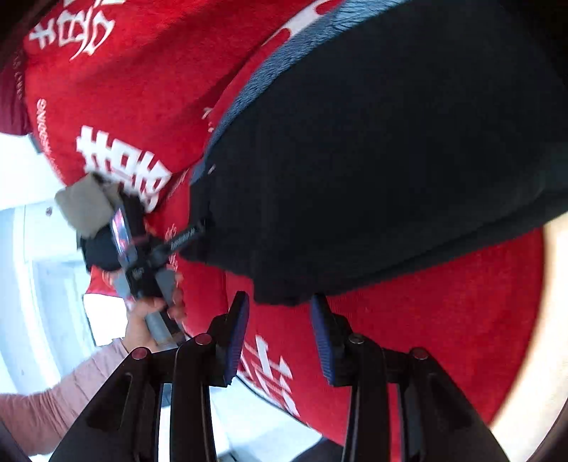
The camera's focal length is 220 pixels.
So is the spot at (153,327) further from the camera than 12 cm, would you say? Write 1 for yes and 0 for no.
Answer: 1
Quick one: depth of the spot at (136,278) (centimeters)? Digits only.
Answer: 24.0
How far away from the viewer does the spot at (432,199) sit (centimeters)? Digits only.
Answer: 8.5
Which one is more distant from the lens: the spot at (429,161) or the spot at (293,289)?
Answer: spot at (293,289)
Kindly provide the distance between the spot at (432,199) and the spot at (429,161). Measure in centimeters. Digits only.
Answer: 1.9
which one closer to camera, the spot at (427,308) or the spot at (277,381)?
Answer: spot at (427,308)
